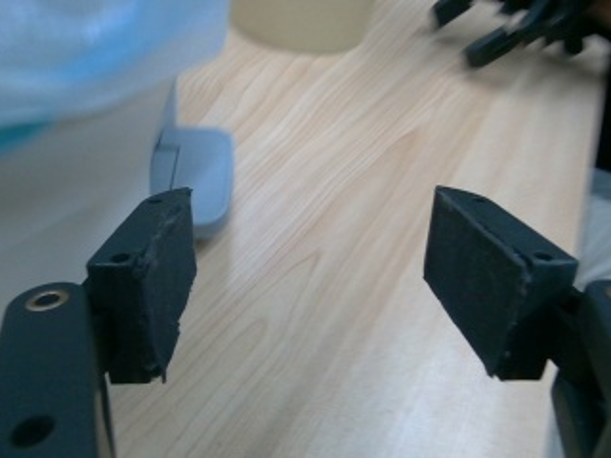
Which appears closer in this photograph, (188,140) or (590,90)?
(188,140)

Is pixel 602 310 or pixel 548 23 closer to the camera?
pixel 602 310

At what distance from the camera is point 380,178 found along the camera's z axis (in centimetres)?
27.0

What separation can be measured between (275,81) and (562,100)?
263mm

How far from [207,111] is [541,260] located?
252mm

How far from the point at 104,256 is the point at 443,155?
0.875 ft

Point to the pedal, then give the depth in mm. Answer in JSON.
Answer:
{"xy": [199, 172], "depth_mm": 201}

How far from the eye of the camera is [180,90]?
0.29 m

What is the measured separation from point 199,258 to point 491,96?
300mm

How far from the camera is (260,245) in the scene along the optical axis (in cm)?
21.9

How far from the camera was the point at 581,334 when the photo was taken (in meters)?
0.07

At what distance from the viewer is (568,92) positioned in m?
0.40

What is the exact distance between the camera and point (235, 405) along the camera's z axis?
0.17m

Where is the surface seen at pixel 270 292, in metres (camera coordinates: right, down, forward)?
(-0.017, 0.031, 0.201)

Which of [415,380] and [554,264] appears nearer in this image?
[554,264]

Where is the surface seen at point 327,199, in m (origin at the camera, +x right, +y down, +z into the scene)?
(0.013, -0.018, 0.249)

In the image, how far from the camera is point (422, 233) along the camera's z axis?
244 millimetres

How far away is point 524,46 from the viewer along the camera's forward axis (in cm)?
45.4
